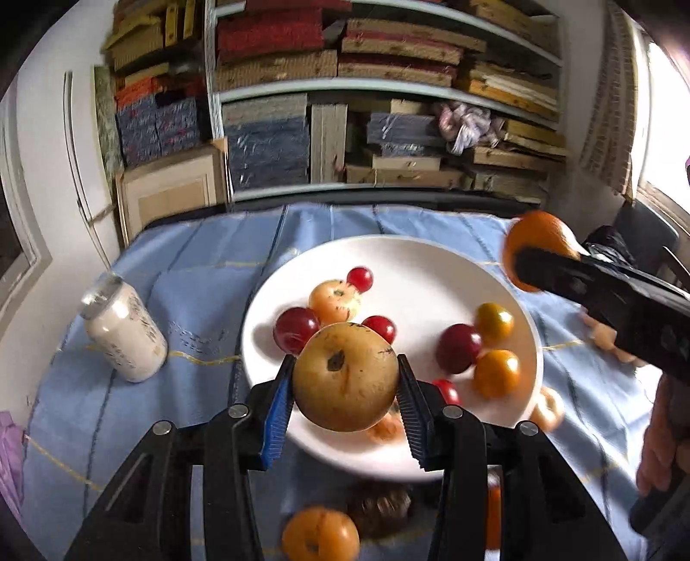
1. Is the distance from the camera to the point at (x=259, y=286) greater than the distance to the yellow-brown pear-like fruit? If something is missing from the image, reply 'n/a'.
yes
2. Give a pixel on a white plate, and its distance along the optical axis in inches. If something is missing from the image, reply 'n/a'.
(x=414, y=268), 11.7 in
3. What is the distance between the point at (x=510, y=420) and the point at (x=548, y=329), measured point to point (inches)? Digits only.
6.2
